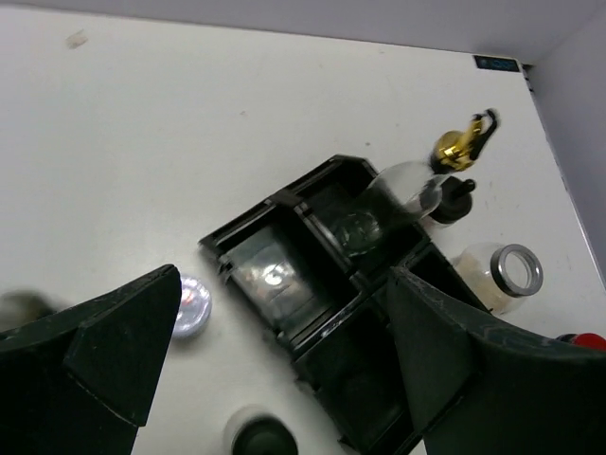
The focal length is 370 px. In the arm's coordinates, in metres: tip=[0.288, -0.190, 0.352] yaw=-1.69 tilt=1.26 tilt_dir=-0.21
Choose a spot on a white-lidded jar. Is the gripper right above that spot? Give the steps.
White-lidded jar: at (192, 303)
Going straight down, the gripper lands at: (215, 339)
Error right in the picture ≈ -0.031 m
Error up in the picture ≈ 0.027 m
Picture right, in the arm's axes = (cos(yaw), sin(yaw)) = (cos(-1.69), sin(-1.69)) = (-0.119, -0.993)
Picture up, in the arm's axes = (-sin(yaw), cos(yaw)) = (0.993, -0.119)
Move = error right · picture right + error up · picture up = -0.031 · (-0.119, -0.993) + 0.027 · (0.993, -0.119) = (0.030, 0.028) m
Goal = tip + move = (0.288, -0.190) + (0.030, 0.028) = (0.318, -0.162) m
Distance to move = √(0.030² + 0.028²) = 0.041 m
Lined up (within 0.02 m)? 0.041 ≥ 0.02, so no
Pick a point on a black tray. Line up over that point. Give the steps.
Black tray: at (220, 245)
Going straight down, the gripper lands at: (215, 339)
Error right in the picture ≈ -0.005 m
Error up in the picture ≈ 0.111 m
Picture right, in the arm's axes = (cos(yaw), sin(yaw)) = (cos(-1.69), sin(-1.69)) = (-0.119, -0.993)
Picture up, in the arm's axes = (-sin(yaw), cos(yaw)) = (0.993, -0.119)
Move = error right · picture right + error up · picture up = -0.005 · (-0.119, -0.993) + 0.111 · (0.993, -0.119) = (0.111, -0.008) m
Goal = tip + move = (0.288, -0.190) + (0.111, -0.008) = (0.399, -0.198) m
Distance to move = √(0.111² + (-0.008)²) = 0.111 m
Already lined up (within 0.02 m)? 0.111 ≥ 0.02, so no
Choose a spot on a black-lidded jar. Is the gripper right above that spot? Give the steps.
Black-lidded jar: at (260, 438)
Going straight down, the gripper lands at: (215, 339)
Error right in the picture ≈ 0.039 m
Error up in the picture ≈ -0.094 m
Picture right, in the arm's axes = (cos(yaw), sin(yaw)) = (cos(-1.69), sin(-1.69)) = (-0.119, -0.993)
Picture up, in the arm's axes = (-sin(yaw), cos(yaw)) = (0.993, -0.119)
Move = error right · picture right + error up · picture up = 0.039 · (-0.119, -0.993) + (-0.094) · (0.993, -0.119) = (-0.098, -0.028) m
Goal = tip + move = (0.288, -0.190) + (-0.098, -0.028) = (0.190, -0.218) m
Distance to move = √((-0.098)² + (-0.028)²) = 0.102 m
Lined up (within 0.02 m)? 0.102 ≥ 0.02, so no
